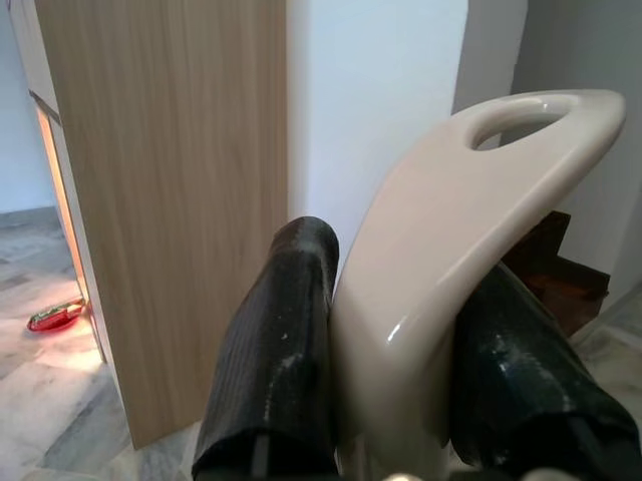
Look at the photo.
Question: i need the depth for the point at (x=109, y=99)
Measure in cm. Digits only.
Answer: 70.2

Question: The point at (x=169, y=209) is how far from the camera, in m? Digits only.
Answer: 0.820

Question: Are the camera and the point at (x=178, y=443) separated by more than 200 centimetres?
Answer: No

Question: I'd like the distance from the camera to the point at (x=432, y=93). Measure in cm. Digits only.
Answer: 60.0

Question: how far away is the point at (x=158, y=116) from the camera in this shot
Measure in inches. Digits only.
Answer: 29.9

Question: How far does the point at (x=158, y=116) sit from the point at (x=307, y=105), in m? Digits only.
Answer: 0.297

